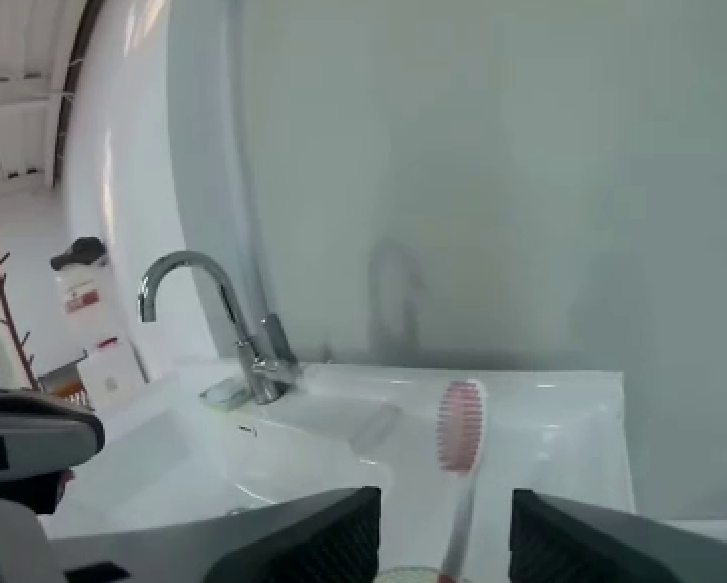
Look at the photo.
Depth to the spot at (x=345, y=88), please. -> 528 mm.
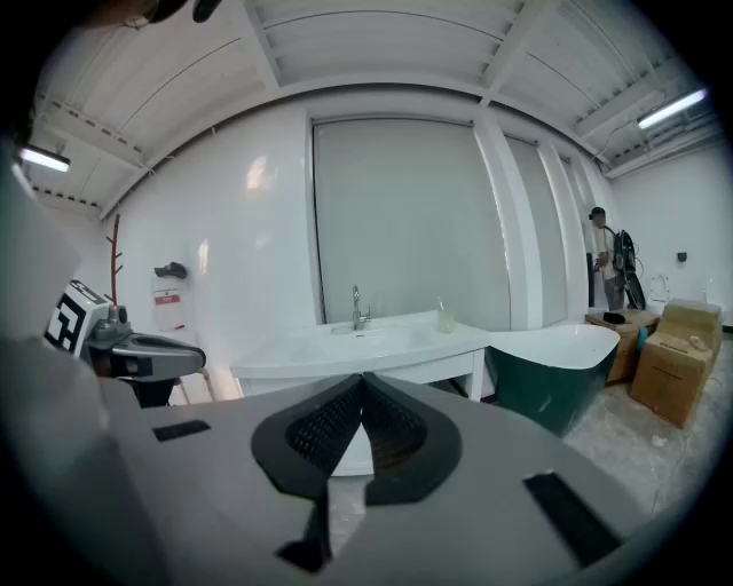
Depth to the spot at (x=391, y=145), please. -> 1220 mm.
